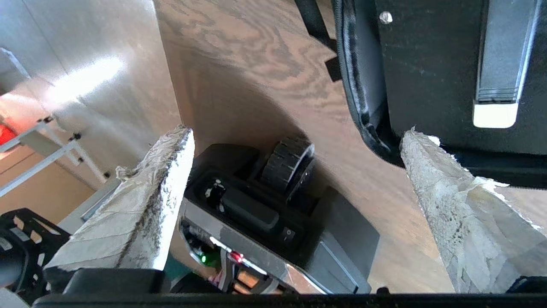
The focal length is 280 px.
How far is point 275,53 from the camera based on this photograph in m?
0.47

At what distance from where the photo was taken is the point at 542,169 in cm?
21.3

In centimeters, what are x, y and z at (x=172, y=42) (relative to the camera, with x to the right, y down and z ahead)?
(-22.3, -25.0, 59.7)

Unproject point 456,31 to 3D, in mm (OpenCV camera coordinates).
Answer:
(130, -89, 193)

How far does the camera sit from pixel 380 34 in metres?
0.22

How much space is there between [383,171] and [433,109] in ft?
1.00

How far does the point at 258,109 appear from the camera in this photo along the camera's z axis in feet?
1.96

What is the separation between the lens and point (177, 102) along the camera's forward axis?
75.6cm

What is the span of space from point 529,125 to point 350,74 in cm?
14.1

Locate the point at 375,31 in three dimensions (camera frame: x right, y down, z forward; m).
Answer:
(0.091, -0.112, 0.244)

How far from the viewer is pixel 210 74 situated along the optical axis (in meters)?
0.60

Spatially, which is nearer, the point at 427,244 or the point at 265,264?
the point at 265,264

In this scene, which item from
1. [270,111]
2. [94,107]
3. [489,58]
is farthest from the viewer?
[94,107]

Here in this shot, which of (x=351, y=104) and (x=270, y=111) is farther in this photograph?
(x=270, y=111)

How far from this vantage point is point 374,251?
622 millimetres

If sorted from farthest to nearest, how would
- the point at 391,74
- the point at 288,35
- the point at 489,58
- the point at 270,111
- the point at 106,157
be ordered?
1. the point at 106,157
2. the point at 270,111
3. the point at 288,35
4. the point at 391,74
5. the point at 489,58

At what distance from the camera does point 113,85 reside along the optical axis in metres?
0.88

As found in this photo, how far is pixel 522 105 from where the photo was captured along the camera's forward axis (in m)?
0.20

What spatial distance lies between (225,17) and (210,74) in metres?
0.15

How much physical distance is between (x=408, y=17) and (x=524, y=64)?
81 mm

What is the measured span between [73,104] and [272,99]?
3.908ft

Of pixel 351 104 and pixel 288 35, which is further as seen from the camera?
pixel 288 35

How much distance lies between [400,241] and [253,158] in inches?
15.79
